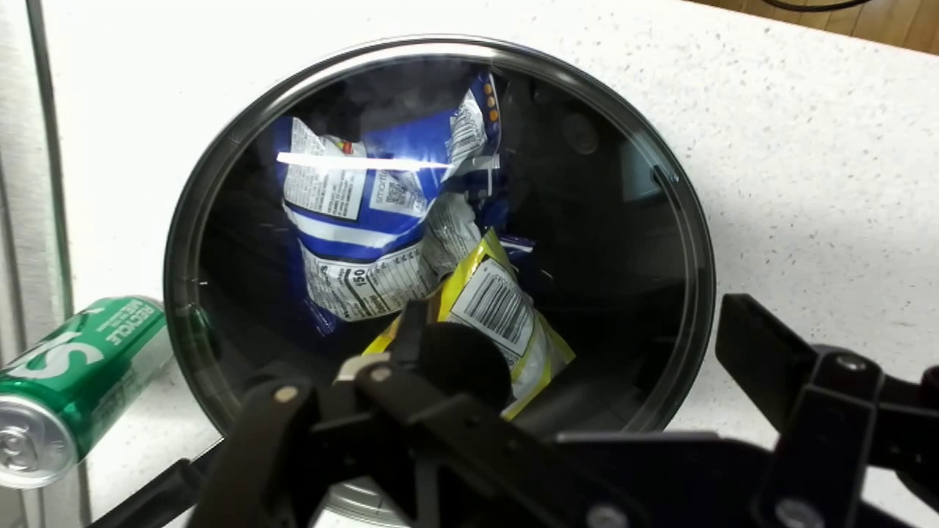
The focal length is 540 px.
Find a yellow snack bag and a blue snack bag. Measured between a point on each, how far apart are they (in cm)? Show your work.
Yellow snack bag: at (480, 299), depth: about 26.3 cm
Blue snack bag: at (386, 232), depth: about 27.0 cm
Gap in the image plane: about 5.8 cm
Depth gap = 27.0 - 26.3 = 0.7 cm
Distance = sqrt(gap in the image plane^2 + depth gap^2) = sqrt(5.8^2 + 0.7^2) = 5.8 cm
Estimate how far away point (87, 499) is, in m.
0.39
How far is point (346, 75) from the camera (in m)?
0.25
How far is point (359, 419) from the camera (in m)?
0.10
